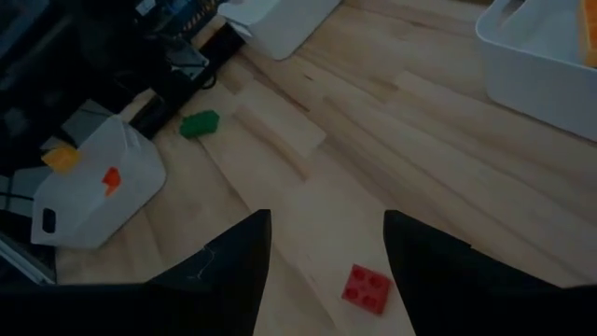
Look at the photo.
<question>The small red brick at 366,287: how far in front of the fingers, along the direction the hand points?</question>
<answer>11 centimetres from the fingertips.</answer>
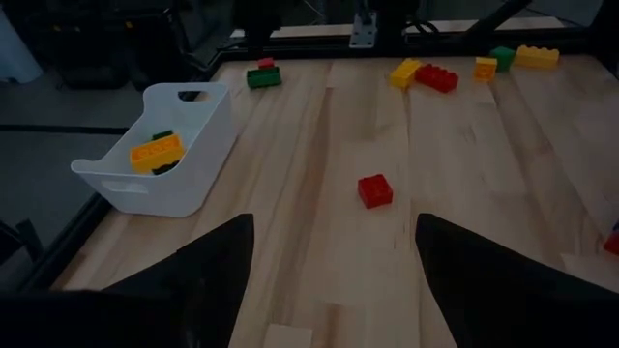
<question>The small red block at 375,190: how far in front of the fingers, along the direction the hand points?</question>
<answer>24 centimetres from the fingertips.</answer>
